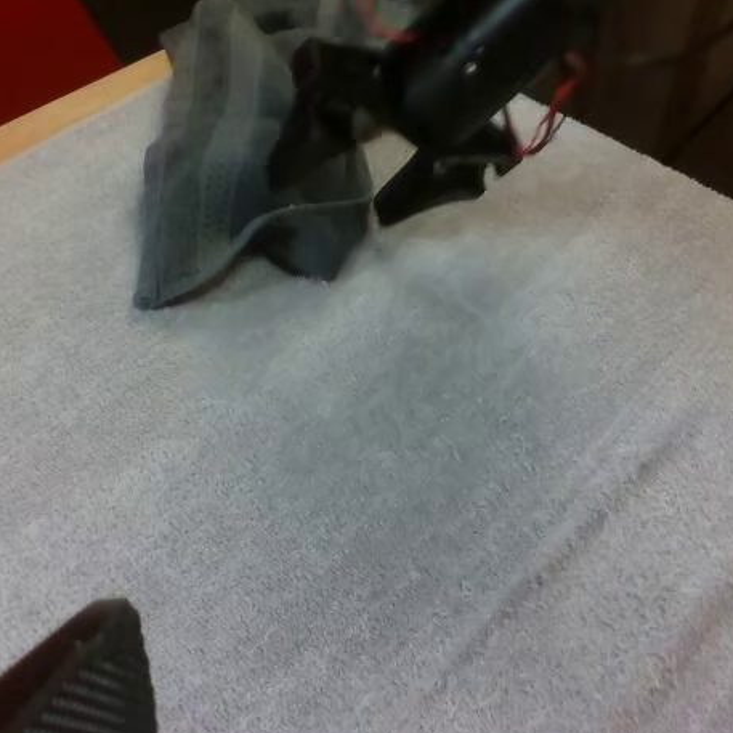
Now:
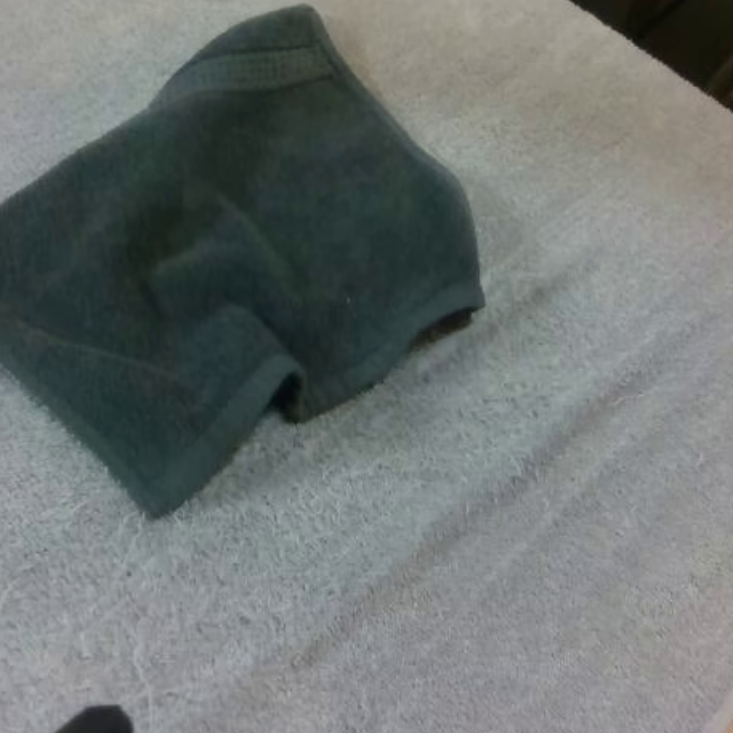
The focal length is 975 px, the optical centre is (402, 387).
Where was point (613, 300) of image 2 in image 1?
[723, 467]
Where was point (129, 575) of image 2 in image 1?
out of view
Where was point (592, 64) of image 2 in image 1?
[658, 210]
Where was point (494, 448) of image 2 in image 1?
[625, 654]
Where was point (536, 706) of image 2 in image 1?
out of view
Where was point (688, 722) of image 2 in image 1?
out of view
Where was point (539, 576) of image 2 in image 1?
out of view
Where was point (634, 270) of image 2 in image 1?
out of view
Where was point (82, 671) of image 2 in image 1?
out of view
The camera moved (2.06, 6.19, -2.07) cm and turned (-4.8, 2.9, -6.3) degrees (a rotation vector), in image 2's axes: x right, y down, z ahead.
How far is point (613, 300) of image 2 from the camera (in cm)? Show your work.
In image 1: (723, 467)
Lens distortion: small
Without the rotation = (723, 467) rotated by (4.8, -2.9, 6.3) degrees = (662, 416)
Disparity in y = 416 − 300 = 116 px
Pixels from centre = 416 − 387 = 29 px
Depth = (focal length × move down − pixels from centre × move ahead) ÷ disparity = (975 × 6.19 − 29 × (-2.07)) ÷ 116 = (6035.25 − (-60.03)) ÷ 116 = 6095.28 ÷ 116 = 52.5 cm
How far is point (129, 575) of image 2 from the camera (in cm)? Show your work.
In image 1: out of view, so can't triangulate
Depth by eye ≈ 42.0 cm
